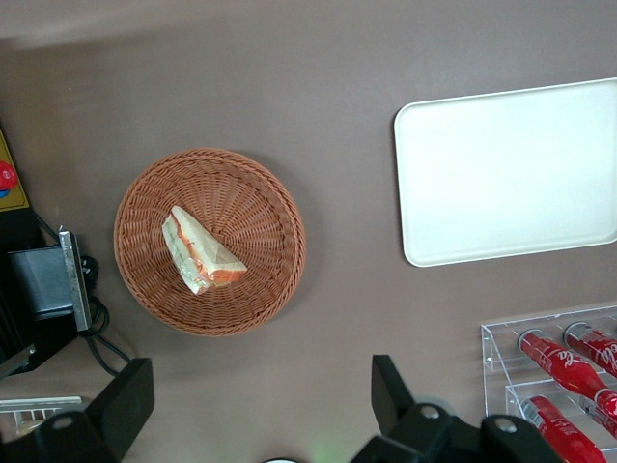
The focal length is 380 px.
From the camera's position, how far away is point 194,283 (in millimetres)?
510

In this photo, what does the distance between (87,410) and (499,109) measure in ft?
2.143

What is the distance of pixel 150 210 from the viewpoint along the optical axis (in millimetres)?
595

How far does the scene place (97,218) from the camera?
24.31 inches

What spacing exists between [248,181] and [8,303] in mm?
375

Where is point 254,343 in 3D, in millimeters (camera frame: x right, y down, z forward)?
(-96, 199, 663)

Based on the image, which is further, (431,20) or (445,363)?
(445,363)

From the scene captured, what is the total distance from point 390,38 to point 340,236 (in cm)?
31.6

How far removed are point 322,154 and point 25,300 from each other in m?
0.501

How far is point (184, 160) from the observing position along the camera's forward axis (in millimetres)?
548

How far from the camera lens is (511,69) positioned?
58.1 cm

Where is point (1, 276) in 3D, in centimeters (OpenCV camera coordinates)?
(-42.7, 6.3, 52.0)

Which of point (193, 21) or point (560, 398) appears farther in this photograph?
point (560, 398)

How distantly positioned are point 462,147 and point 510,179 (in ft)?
0.323

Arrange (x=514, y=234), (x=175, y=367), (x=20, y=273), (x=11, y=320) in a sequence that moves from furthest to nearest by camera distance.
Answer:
(x=175, y=367)
(x=514, y=234)
(x=20, y=273)
(x=11, y=320)

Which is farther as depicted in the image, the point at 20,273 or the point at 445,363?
the point at 445,363

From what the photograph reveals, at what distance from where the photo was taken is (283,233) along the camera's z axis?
60.5 centimetres

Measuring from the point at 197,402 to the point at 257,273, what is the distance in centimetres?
28.0

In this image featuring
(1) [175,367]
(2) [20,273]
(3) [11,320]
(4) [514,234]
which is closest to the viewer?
(3) [11,320]

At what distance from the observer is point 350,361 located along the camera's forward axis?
2.203 ft

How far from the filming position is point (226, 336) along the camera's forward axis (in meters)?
0.661

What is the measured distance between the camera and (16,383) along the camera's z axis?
0.671 metres

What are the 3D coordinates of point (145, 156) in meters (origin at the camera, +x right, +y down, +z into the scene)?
(-0.261, -0.120, 0.600)
